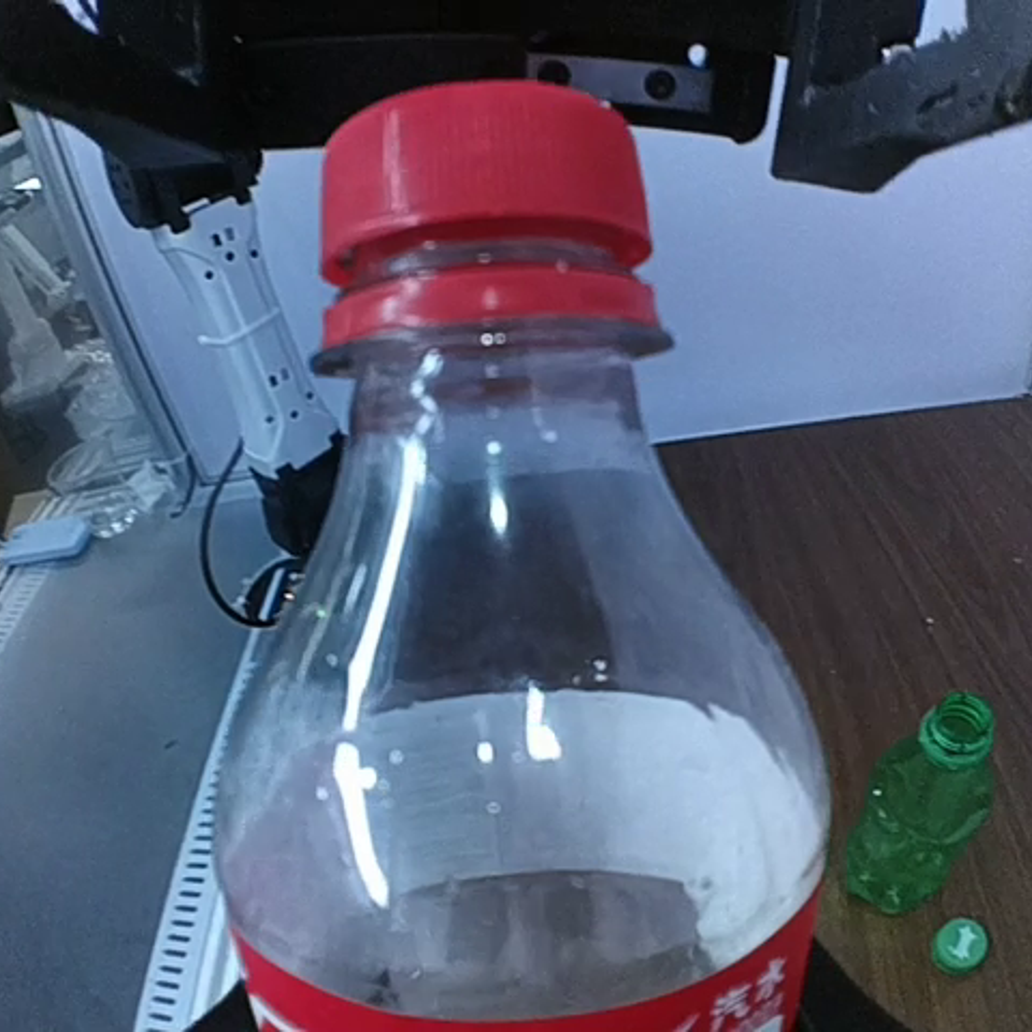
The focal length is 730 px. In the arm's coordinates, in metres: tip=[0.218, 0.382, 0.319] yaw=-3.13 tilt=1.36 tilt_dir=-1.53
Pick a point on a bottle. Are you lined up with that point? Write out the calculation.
Bottle: pixel (929, 805)
Going straight down, the gripper lands at: (542, 902)
Error right in the picture: about 0.139 m
Error up in the picture: about 0.095 m
Picture right, in the arm's axes = (cos(yaw), sin(yaw)) = (cos(-3.13), sin(-3.13)) = (-1.000, -0.012)
Picture up, in the arm's axes = (-sin(yaw), cos(yaw)) = (0.012, -1.000)
Move = error right * picture right + error up * picture up = 0.139 * (-1.000, -0.012) + 0.095 * (0.012, -1.000) = (-0.138, -0.097) m
New position = tip + move = (0.218, 0.382) + (-0.138, -0.097) = (0.080, 0.285) m
Distance to move = sqrt((-0.138)^2 + (-0.097)^2) = 0.169 m
Lined up (within 0.02 m)? 0.169 >= 0.02, so no
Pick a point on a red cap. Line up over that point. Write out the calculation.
Red cap: pixel (480, 162)
Going straight down, the gripper lands at: (542, 902)
Error right in the picture: about 0.009 m (measured in the arm's xy plane; from this camera angle, the point appears left of the landing spot)
Error up in the picture: about 0.022 m
Picture right, in the arm's axes = (cos(yaw), sin(yaw)) = (cos(-3.13), sin(-3.13)) = (-1.000, -0.012)
Picture up, in the arm's axes = (-sin(yaw), cos(yaw)) = (0.012, -1.000)
Move = error right * picture right + error up * picture up = 0.009 * (-1.000, -0.012) + 0.022 * (0.012, -1.000) = (-0.009, -0.022) m
New position = tip + move = (0.218, 0.382) + (-0.009, -0.022) = (0.209, 0.360) m
Distance to move = sqrt((-0.009)^2 + (-0.022)^2) = 0.024 m
Lined up before moving (within 0.02 m)? 0.024 >= 0.02, so no
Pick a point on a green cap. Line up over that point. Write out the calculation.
Green cap: pixel (962, 944)
Going straight down, the gripper lands at: (542, 902)
Error right in the picture: about 0.177 m
Error up in the picture: about 0.058 m (measured in the arm's xy plane; from this camera angle, the point appears below the landing spot)
Picture right, in the arm's axes = (cos(yaw), sin(yaw)) = (cos(-3.13), sin(-3.13)) = (-1.000, -0.012)
Picture up, in the arm's axes = (-sin(yaw), cos(yaw)) = (0.012, -1.000)
Move = error right * picture right + error up * picture up = 0.177 * (-1.000, -0.012) + 0.058 * (0.012, -1.000) = (-0.176, -0.060) m
New position = tip + move = (0.218, 0.382) + (-0.176, -0.060) = (0.042, 0.322) m
Distance to move = sqrt((-0.176)^2 + (-0.060)^2) = 0.186 m
Lined up before moving (within 0.02 m)? 0.186 >= 0.02, so no
